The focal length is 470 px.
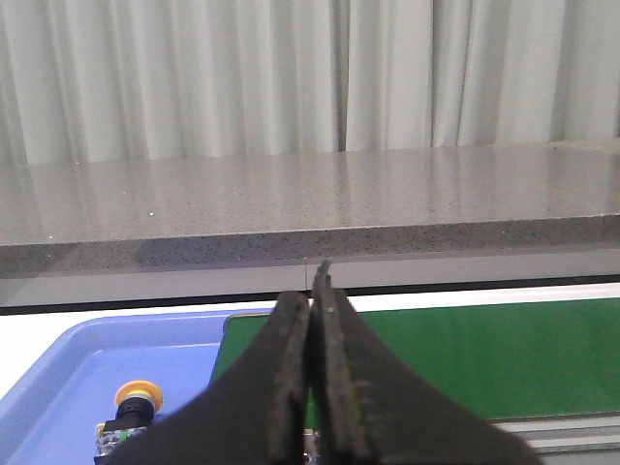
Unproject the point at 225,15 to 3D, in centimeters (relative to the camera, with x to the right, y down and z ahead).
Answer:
(-20.6, -46.9, 114.9)

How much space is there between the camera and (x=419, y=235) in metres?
0.613

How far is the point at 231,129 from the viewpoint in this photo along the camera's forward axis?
1.230m

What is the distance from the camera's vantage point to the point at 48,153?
1.214 metres

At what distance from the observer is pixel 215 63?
1.168m

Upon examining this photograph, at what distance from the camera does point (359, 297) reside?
2.077 ft

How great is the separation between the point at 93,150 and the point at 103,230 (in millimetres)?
664

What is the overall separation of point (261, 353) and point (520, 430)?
0.279 metres

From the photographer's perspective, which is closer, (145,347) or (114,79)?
(145,347)

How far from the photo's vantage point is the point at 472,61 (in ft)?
3.814

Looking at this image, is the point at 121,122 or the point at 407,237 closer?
the point at 407,237

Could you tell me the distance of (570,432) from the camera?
0.302 meters

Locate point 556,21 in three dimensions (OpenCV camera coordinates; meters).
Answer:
(0.581, -0.448, 1.134)

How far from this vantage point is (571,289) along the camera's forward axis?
0.630 meters

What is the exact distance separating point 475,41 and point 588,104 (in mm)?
365

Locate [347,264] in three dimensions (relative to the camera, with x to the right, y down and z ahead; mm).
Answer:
(48, 71, 628)

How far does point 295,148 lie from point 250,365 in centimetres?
118.4

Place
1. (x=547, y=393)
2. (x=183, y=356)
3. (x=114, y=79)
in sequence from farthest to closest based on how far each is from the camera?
(x=114, y=79), (x=183, y=356), (x=547, y=393)

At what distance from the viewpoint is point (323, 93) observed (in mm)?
1193

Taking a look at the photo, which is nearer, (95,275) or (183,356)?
(183,356)

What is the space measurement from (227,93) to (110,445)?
0.974 m

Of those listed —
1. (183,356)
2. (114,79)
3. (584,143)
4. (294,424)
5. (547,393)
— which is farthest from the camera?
(114,79)

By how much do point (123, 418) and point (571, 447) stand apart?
319 mm
